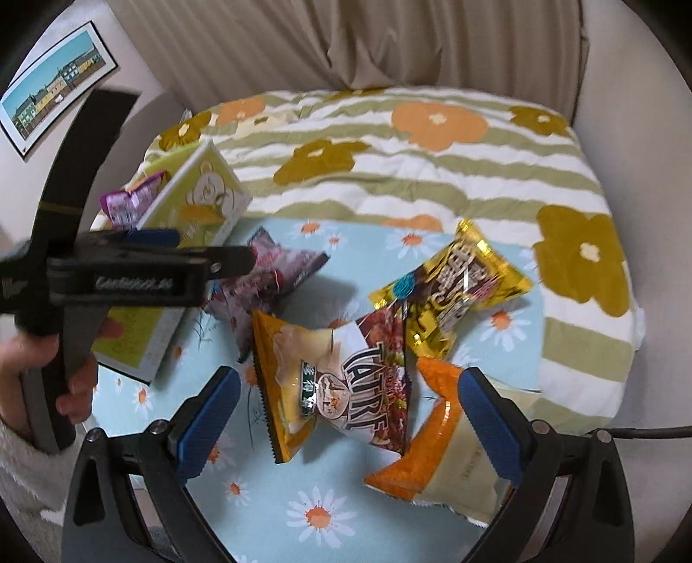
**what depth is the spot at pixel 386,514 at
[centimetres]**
15.6 cm

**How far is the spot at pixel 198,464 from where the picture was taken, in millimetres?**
66 mm

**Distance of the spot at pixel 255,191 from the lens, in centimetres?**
69.3 cm

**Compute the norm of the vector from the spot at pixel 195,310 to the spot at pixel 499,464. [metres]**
0.341 m

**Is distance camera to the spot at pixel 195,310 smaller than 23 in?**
yes

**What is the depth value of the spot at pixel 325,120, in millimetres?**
771 mm

